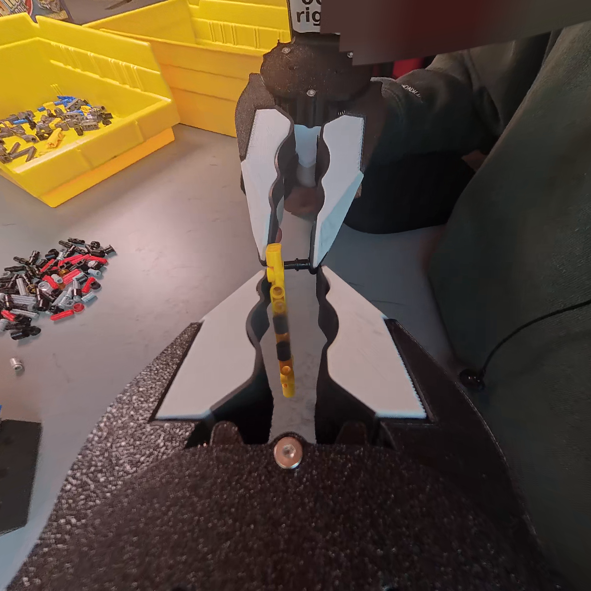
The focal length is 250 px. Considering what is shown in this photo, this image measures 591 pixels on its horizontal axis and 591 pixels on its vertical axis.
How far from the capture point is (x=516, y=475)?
141 mm

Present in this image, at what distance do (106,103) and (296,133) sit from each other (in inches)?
16.69

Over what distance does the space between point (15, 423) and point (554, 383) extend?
31.4 centimetres

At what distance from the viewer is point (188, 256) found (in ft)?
0.823

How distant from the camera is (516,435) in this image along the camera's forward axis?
144mm

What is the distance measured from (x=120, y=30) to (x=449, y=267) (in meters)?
0.553

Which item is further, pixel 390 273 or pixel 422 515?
pixel 390 273

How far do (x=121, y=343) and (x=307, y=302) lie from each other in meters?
0.157

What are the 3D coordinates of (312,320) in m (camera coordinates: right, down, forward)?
(0.015, 0.021, 0.212)

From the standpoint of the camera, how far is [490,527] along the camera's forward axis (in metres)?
0.043

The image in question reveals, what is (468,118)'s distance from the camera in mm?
283

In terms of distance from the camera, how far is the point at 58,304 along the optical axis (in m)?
0.214

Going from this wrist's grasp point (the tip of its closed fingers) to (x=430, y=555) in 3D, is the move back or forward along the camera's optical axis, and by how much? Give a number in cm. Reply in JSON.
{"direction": "back", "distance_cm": 11.3}

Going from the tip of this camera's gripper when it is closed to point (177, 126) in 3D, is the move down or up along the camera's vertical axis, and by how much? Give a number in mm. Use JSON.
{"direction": "up", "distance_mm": 257}

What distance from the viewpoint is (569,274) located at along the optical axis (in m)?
0.127

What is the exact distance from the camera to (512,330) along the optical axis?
154mm

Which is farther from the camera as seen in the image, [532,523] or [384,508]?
[532,523]

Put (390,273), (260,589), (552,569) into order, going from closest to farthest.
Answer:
1. (260,589)
2. (552,569)
3. (390,273)

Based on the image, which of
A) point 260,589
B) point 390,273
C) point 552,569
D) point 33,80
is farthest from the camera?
point 33,80

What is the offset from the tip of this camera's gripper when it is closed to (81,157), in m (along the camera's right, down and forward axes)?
(-0.236, -0.137, 0.120)

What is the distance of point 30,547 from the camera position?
0.137m

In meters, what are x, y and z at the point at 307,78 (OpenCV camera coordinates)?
(0.008, -0.139, 0.159)

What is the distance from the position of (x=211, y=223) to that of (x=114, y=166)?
6.57 inches

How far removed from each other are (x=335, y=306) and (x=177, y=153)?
376mm

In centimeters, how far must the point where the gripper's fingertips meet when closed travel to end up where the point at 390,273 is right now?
12.4

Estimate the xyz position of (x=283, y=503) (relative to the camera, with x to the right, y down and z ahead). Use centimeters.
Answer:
(-0.2, 3.8, 4.5)
